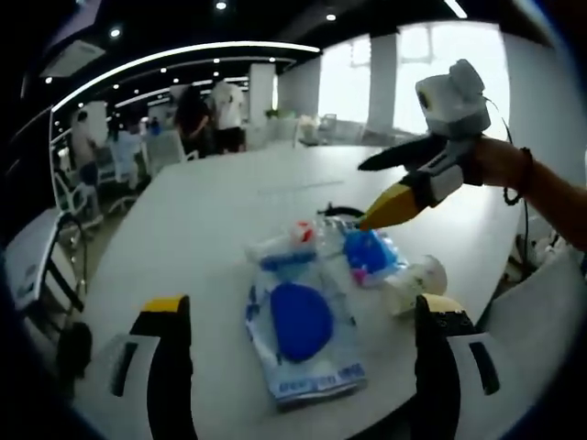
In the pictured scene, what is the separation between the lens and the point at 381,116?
8.331ft

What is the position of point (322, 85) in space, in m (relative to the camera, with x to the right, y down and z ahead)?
(0.472, -2.889, 3.641)

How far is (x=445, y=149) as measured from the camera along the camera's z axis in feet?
0.430

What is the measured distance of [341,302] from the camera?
23.2 centimetres

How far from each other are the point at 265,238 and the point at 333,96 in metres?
4.010

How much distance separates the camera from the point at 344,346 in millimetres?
180

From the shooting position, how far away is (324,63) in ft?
11.013

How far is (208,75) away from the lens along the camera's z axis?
4.071m

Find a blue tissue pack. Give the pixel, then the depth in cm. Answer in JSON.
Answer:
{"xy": [369, 255], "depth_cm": 29.9}

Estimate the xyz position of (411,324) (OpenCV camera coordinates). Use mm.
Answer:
(149, 147, 202)

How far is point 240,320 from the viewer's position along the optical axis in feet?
0.698

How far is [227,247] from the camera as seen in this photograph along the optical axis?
1.107ft

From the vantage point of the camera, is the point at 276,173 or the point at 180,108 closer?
the point at 276,173

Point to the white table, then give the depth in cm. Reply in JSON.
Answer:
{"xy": [211, 220], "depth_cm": 41.3}

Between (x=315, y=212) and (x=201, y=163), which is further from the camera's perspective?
(x=201, y=163)

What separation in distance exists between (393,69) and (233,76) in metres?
4.551

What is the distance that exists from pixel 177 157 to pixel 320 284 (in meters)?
2.231

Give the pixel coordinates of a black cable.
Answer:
[341, 213]

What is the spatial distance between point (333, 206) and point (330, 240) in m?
0.143

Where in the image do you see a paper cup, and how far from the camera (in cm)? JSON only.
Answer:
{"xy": [415, 280], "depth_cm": 20.4}

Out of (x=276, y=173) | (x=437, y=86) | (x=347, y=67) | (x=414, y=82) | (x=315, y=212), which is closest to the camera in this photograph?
(x=437, y=86)
